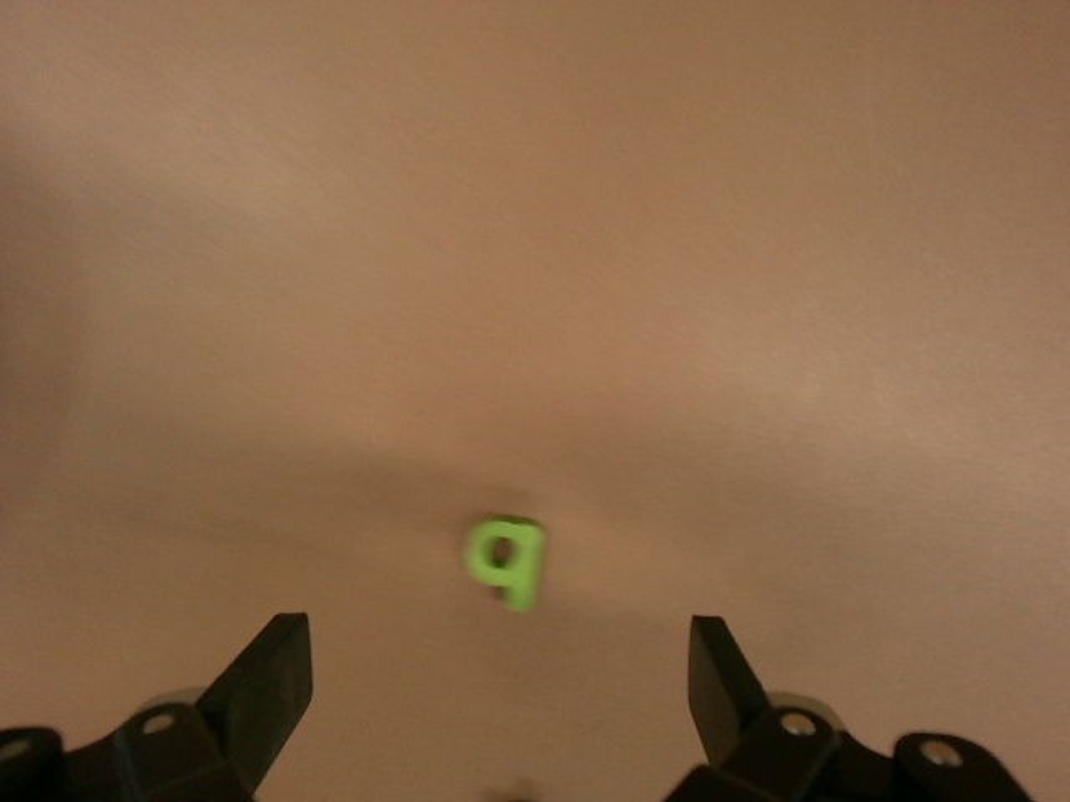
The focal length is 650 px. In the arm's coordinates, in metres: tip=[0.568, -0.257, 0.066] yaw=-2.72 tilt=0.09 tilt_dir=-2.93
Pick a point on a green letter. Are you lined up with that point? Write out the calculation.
Green letter: pixel (514, 575)
Where the gripper would land: (495, 566)
Gap right in the image ≈ 0.006 m
Gap up in the image ≈ -0.003 m
Image right, in the arm's axes = (cos(yaw), sin(yaw)) = (cos(-2.72), sin(-2.72)) = (-0.912, -0.409)
Image up, in the arm's axes = (-sin(yaw), cos(yaw)) = (0.409, -0.912)
Move = gap right × image right + gap up × image up = 0.006 × (-0.912, -0.409) + (-0.003) × (0.409, -0.912) = (-0.007, 0.000) m
Goal = tip + move = (0.568, -0.257) + (-0.007, 0.000) = (0.561, -0.257) m
Length of the move = √((-0.007)² + 0.000²) = 0.007 m
Lined up (within 0.02 m)? 0.007 < 0.02, so yes
